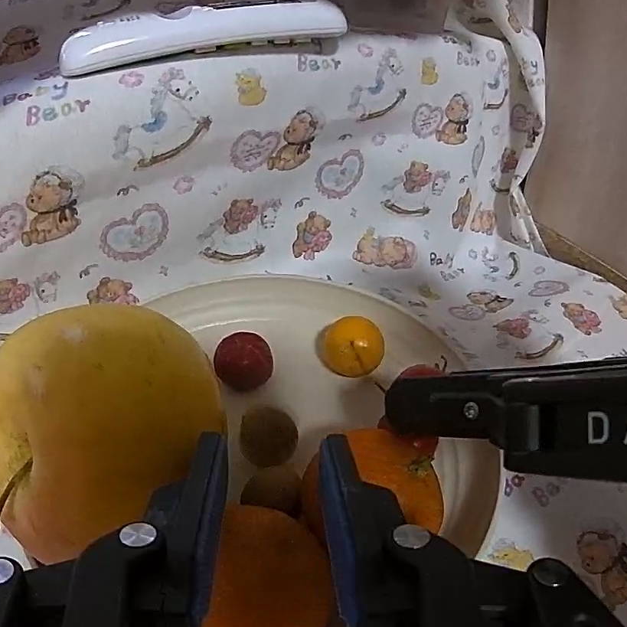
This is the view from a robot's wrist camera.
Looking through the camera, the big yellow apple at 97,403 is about 11cm away.
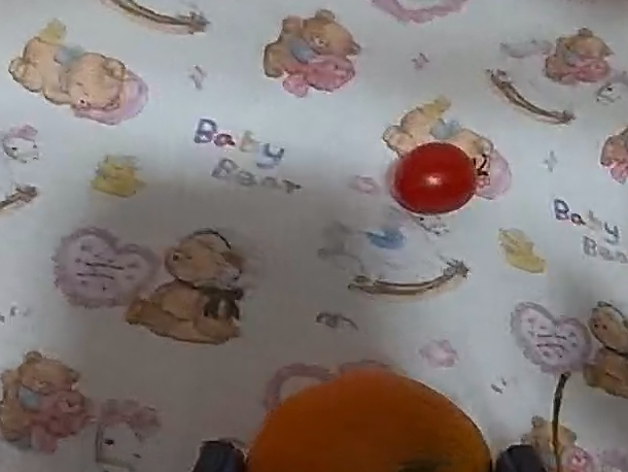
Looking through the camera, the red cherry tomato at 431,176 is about 19cm away.
